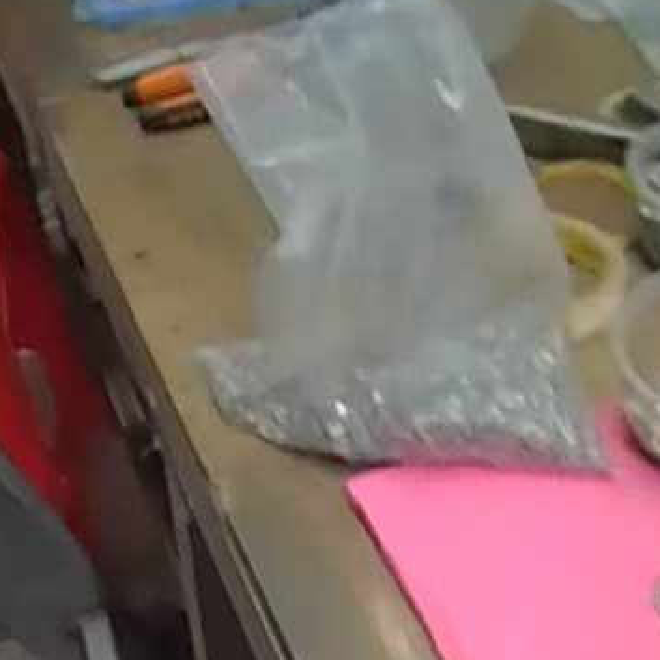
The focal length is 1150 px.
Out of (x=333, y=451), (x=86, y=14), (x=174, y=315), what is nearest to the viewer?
(x=333, y=451)

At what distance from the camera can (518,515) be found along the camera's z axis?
20.65 inches

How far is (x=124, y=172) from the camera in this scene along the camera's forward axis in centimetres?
80.5

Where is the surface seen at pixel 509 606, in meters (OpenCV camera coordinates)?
(0.079, 0.122, 0.494)

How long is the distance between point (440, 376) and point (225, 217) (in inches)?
11.45

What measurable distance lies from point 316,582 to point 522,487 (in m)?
0.107

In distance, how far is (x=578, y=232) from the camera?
67.4 centimetres

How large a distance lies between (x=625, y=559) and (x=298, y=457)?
16.9cm

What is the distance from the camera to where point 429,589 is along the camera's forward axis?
1.664ft

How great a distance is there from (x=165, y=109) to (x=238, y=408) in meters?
0.273

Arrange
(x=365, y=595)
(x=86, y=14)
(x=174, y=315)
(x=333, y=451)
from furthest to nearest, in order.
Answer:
(x=86, y=14)
(x=174, y=315)
(x=333, y=451)
(x=365, y=595)

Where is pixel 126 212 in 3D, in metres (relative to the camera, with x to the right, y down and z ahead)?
(-0.140, -0.080, 0.812)

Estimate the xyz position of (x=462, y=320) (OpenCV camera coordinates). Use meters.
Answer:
(0.067, -0.005, 0.578)

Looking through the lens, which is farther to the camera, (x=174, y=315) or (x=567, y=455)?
(x=174, y=315)

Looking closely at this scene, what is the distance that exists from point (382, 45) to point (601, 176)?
28.2 cm

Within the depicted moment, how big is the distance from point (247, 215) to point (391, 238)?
25.5 centimetres

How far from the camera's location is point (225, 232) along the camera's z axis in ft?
2.620

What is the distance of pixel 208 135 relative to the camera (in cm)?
78.1

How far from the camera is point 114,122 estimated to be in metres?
0.802

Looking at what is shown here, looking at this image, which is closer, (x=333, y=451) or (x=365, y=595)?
(x=365, y=595)

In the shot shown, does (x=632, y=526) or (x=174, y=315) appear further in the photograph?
(x=174, y=315)

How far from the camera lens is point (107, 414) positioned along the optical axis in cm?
135.5

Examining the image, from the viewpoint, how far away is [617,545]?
1.679ft
